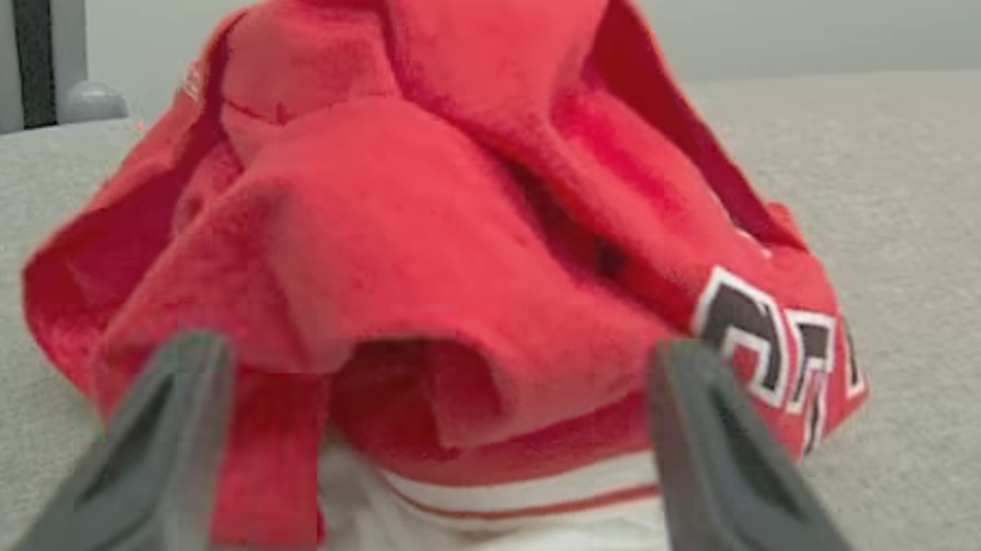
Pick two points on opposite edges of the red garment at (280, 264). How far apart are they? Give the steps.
Real size ≈ 16.6 cm
Opposite edges: (27, 313), (741, 175)
Size in the image = √((741 − 27)² + (313 − 175)²) = 727 px
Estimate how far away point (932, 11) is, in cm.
95.7
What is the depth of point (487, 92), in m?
0.174
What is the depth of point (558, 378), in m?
0.161
